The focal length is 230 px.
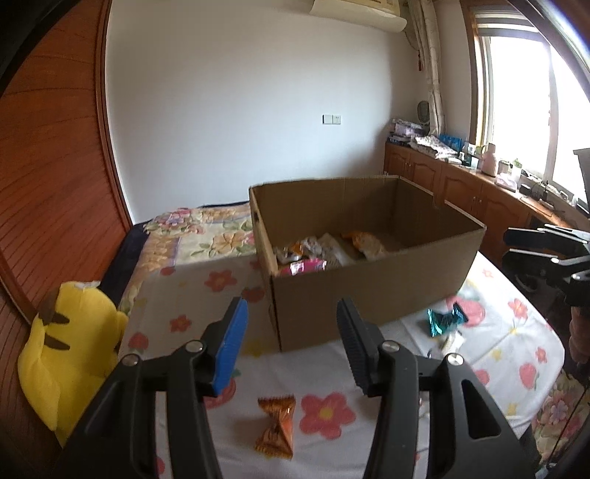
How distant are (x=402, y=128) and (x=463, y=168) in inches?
29.71

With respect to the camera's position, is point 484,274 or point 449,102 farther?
point 449,102

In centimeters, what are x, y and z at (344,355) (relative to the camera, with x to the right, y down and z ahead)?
(5.9, 12.8, 23.8)

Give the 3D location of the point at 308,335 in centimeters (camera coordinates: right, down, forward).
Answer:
(1.6, 9.7, 23.0)

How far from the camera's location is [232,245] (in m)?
0.908

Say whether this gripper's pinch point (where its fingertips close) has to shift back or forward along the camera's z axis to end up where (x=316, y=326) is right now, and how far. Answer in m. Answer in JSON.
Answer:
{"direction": "forward", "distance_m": 0.093}

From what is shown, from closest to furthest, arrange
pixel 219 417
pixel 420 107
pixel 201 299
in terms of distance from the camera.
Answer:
pixel 219 417, pixel 201 299, pixel 420 107

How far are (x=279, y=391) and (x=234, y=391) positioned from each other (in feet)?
0.159

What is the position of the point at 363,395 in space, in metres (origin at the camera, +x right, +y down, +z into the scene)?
(0.073, 0.157, 0.191)

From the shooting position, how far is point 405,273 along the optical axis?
8.39 inches

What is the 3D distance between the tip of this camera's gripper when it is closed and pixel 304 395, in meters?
0.139

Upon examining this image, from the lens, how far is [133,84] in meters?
1.140

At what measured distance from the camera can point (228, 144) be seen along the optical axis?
1694mm

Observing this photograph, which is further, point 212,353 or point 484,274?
point 484,274

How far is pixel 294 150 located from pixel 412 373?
6.551 ft

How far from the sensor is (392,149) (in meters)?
1.887

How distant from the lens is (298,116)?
169.4cm

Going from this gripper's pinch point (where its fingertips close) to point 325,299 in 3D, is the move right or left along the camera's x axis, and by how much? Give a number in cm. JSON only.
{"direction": "right", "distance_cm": 2.9}

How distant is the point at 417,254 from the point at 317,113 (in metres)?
1.890

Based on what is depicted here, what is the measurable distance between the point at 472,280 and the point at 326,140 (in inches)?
72.49

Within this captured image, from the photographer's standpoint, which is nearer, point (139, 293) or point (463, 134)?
point (139, 293)

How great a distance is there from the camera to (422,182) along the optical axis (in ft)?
5.306

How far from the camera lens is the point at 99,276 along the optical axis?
1.948 feet

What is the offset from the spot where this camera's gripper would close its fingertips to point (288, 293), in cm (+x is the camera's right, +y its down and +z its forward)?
(-0.4, 0.5, 5.5)

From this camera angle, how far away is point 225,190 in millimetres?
1912

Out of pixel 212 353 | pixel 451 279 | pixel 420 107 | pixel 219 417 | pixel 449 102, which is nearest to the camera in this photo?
pixel 212 353

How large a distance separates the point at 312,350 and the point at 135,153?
2069 mm
